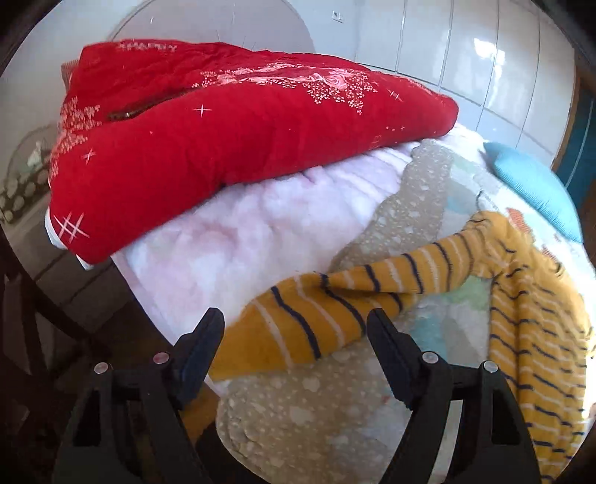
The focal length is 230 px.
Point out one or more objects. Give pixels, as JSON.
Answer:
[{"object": "yellow striped sweater", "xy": [522, 298]}]

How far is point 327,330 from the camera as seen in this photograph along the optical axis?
0.475 feet

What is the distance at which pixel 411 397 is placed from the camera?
0.192 feet

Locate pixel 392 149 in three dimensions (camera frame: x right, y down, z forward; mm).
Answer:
(216, -222, 444)

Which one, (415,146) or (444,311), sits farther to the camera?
(415,146)

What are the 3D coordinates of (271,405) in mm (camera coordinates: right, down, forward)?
(-17, 112, 136)

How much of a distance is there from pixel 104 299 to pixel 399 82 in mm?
1067

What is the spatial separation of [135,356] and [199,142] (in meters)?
0.695

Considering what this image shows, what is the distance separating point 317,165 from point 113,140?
0.914ft

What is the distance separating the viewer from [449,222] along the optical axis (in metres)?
0.282

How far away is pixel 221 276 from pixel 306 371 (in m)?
0.106

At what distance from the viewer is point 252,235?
0.230m

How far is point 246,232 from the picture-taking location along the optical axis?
232mm

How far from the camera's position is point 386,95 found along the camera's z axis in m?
0.335

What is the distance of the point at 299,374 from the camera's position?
0.472 ft

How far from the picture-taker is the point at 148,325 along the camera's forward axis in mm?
612

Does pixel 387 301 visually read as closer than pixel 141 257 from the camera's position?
Yes

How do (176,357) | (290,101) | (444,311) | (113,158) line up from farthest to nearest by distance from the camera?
1. (290,101)
2. (444,311)
3. (113,158)
4. (176,357)
